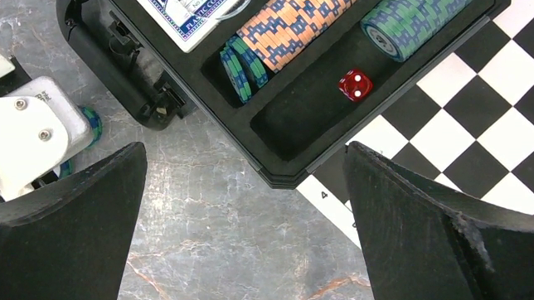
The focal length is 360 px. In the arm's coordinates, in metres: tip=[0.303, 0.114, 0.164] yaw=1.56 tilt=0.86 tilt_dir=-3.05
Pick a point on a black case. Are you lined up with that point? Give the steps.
Black case: pixel (299, 119)
Going straight down, the gripper lands at: (264, 125)
Error right in the picture ~ 0.026 m
Error up in the picture ~ 0.003 m
Picture right, in the arm's axes = (cos(yaw), sin(yaw)) = (cos(1.56), sin(1.56)) = (0.011, 1.000)
Picture up, in the arm's axes = (-sin(yaw), cos(yaw)) = (-1.000, 0.011)
Move = error right * picture right + error up * picture up = 0.026 * (0.011, 1.000) + 0.003 * (-1.000, 0.011) = (-0.003, 0.026) m
Target = tip + move = (0.303, 0.114) + (-0.003, 0.026) = (0.300, 0.140) m
Distance to move = sqrt((-0.003)**2 + 0.026**2) = 0.026 m
Lined up (within 0.02 m)? 0.026 >= 0.02, so no
